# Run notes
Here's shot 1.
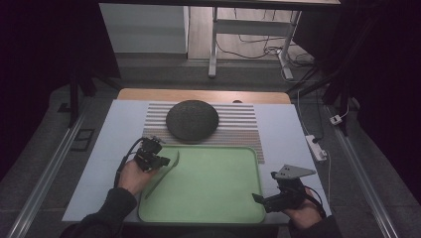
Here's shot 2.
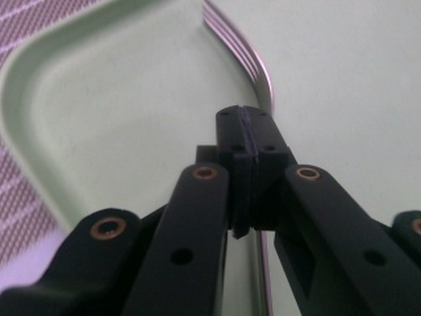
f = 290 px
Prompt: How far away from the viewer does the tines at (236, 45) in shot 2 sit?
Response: approximately 0.136 meters

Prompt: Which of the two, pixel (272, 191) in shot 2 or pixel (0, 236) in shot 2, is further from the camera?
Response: pixel (0, 236) in shot 2

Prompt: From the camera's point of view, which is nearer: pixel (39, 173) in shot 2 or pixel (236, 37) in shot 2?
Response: pixel (39, 173) in shot 2

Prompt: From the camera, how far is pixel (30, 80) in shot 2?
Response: approximately 0.117 meters

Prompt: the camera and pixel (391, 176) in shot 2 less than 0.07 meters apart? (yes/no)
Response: no

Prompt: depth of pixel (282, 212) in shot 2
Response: approximately 0.084 meters

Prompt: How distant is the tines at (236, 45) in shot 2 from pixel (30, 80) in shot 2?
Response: approximately 0.090 meters

